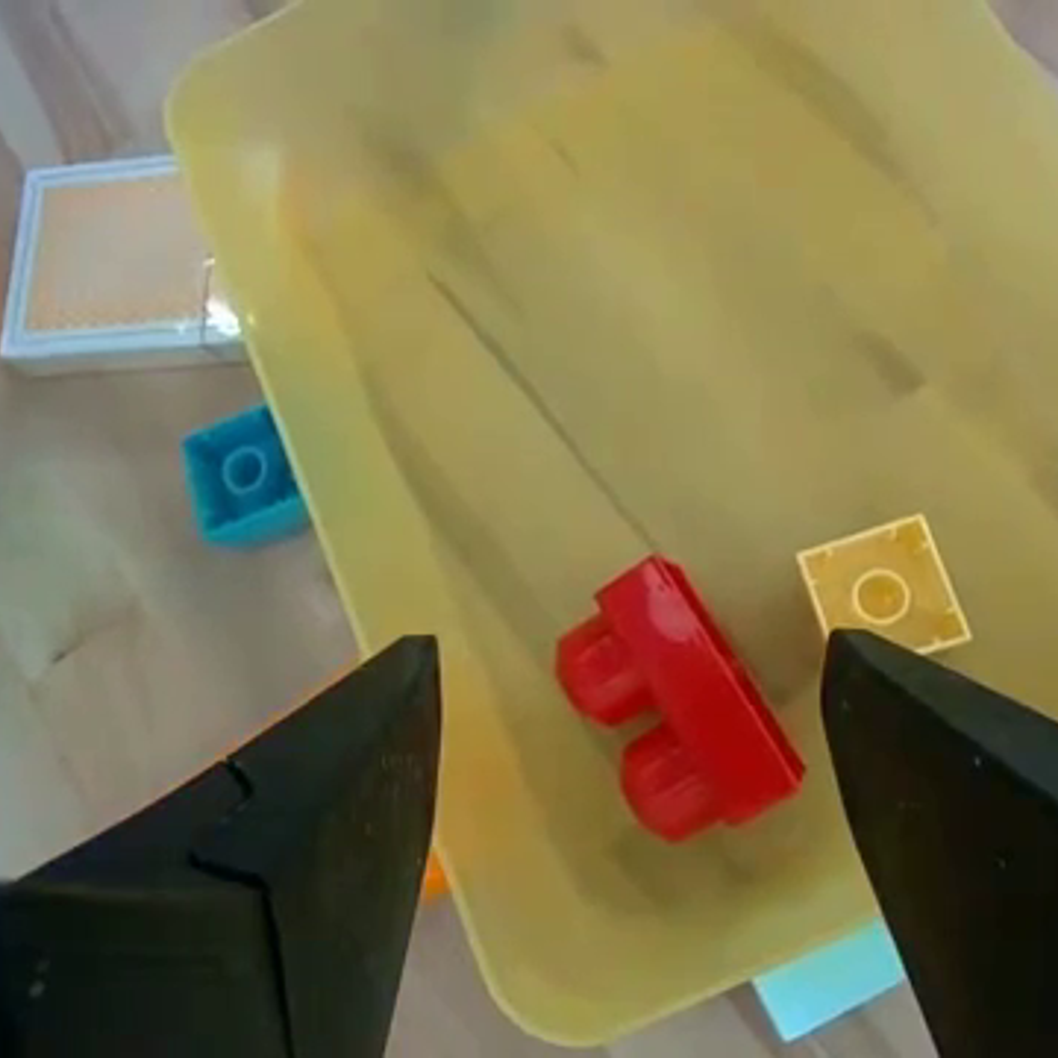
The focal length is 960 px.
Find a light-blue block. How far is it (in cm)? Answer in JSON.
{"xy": [850, 971], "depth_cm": 20.6}
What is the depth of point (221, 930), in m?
0.05
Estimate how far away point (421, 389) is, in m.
0.29
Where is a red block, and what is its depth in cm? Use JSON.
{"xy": [715, 765], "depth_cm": 21.9}
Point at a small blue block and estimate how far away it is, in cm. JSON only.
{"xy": [245, 489], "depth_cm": 27.3}
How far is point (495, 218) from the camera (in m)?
0.30
